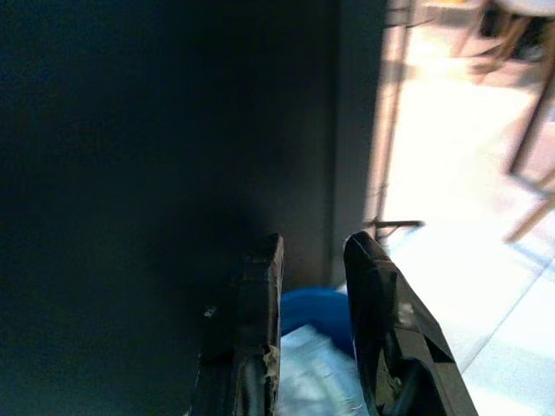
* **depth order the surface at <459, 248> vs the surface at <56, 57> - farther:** The surface at <459, 248>
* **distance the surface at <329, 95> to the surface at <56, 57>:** 41 centimetres
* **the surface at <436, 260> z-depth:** 101 centimetres
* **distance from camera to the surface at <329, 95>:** 60 centimetres
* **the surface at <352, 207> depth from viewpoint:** 83 centimetres
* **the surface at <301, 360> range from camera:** 67 centimetres
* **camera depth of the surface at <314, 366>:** 66 centimetres
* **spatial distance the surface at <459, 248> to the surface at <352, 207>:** 44 centimetres
